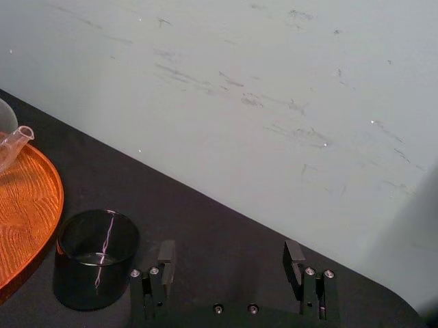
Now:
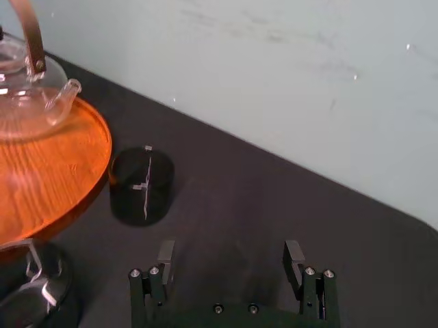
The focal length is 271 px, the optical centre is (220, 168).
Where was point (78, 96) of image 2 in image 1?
[29, 142]
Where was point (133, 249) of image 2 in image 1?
out of view
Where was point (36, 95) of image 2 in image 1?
out of view
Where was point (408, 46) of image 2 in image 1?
[372, 121]
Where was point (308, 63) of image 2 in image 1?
[280, 127]
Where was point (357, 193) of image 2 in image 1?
[327, 258]
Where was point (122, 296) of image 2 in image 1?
out of view
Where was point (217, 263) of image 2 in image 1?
out of view
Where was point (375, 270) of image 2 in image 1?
out of view
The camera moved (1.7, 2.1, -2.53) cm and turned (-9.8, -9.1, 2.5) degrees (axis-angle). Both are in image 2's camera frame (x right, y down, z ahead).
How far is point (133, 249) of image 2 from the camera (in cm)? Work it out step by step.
Same point in image 1: out of view, so can't triangulate
Estimated depth ≈ 26.3 cm
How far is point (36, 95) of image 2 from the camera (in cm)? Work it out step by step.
Same point in image 1: out of view, so can't triangulate
Estimated depth ≈ 31.4 cm
